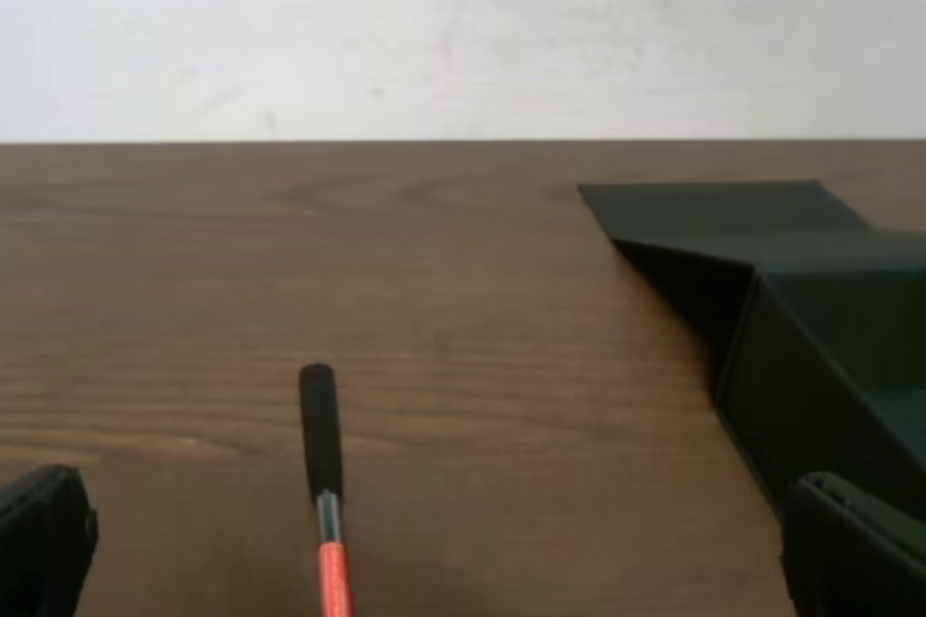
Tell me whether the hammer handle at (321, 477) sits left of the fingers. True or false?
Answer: True
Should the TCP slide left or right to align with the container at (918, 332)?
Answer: Should be right.
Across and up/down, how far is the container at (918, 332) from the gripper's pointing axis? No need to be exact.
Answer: It's 23 cm right and 11 cm down in the gripper's frame.
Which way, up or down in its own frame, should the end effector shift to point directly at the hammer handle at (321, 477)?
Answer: Shift down.
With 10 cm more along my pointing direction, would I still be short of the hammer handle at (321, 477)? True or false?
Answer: True
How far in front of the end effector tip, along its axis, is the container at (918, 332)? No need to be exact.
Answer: That'd be 22 cm.
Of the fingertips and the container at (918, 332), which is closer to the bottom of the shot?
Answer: The fingertips are nearer the bottom of the shot than the container at (918, 332).
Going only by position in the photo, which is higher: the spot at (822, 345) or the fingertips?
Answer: The spot at (822, 345) is higher in the photo.
